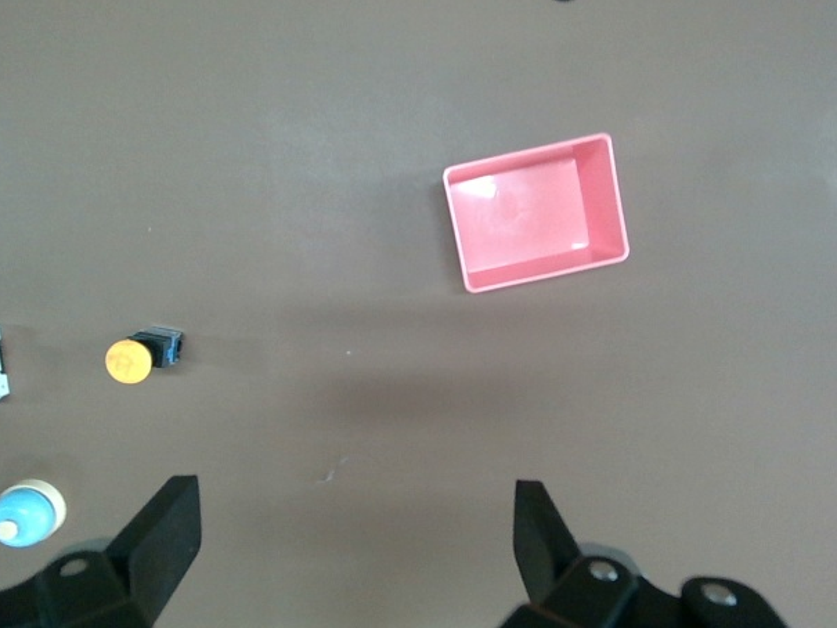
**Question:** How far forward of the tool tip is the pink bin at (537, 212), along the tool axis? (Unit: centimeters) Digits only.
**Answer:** 37.2

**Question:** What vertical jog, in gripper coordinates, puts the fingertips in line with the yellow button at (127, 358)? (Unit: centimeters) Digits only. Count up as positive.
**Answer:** -2.7

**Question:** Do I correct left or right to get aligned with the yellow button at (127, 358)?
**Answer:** left

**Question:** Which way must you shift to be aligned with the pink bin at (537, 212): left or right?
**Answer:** right

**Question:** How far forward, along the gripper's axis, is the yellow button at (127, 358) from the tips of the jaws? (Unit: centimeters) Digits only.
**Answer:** 29.8

